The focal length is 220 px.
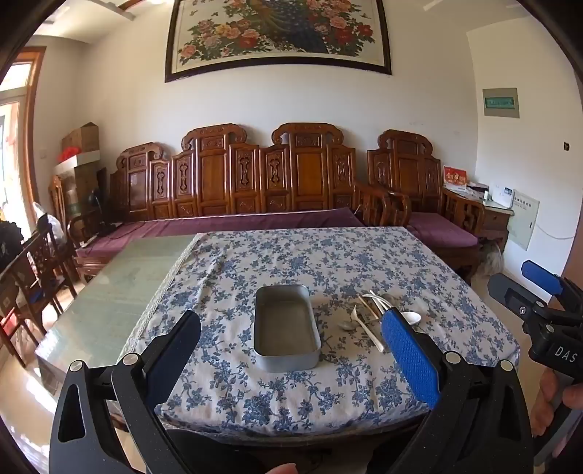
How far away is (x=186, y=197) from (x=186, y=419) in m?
1.579

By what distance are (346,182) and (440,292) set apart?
1.184 metres

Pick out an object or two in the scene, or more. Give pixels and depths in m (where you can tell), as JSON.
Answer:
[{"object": "empty grey metal tin", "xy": [286, 325], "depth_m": 0.487}, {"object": "glass-topped table", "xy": [120, 284]}, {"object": "blue floral tablecloth", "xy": [310, 263], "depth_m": 0.731}]

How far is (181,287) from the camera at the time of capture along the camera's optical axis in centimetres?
60.9

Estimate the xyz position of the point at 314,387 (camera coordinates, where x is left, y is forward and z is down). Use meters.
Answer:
(-0.041, 0.344, 0.247)

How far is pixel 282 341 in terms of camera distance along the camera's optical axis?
0.442 meters

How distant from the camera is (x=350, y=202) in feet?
5.239

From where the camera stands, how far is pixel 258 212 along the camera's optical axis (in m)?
1.598

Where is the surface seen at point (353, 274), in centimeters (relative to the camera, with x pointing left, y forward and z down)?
(-19.0, 66.4, 8.1)

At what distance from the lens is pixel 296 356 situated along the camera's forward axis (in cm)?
35.2

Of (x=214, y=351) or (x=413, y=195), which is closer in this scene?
(x=214, y=351)

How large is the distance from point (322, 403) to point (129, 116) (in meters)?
2.266

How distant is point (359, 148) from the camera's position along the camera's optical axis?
1.548 meters

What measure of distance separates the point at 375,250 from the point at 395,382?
541 mm

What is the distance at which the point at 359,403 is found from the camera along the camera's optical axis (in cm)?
30.1

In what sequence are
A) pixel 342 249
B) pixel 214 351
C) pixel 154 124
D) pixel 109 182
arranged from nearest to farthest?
pixel 214 351, pixel 342 249, pixel 154 124, pixel 109 182

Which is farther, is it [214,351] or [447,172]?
[447,172]

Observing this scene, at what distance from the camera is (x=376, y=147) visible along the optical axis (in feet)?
5.065
